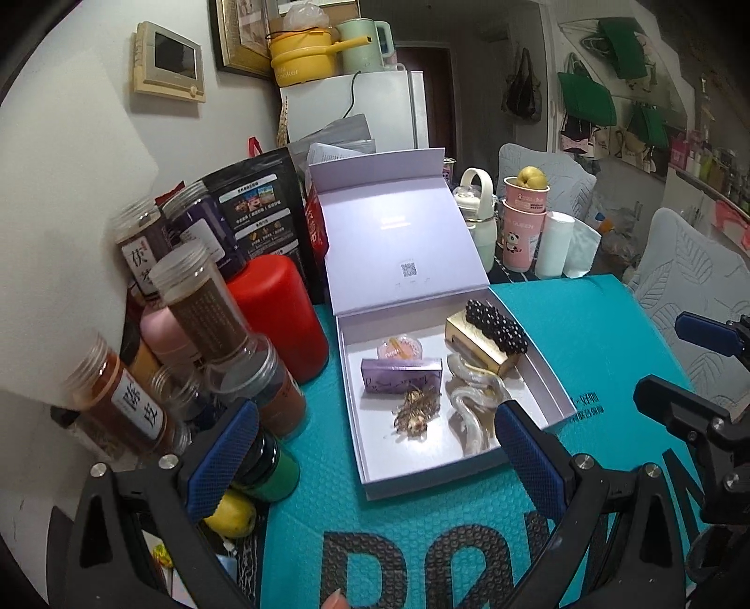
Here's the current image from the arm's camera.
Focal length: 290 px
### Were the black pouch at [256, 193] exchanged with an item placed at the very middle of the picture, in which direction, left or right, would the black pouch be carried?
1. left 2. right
2

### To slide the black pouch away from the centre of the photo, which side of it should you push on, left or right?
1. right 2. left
1

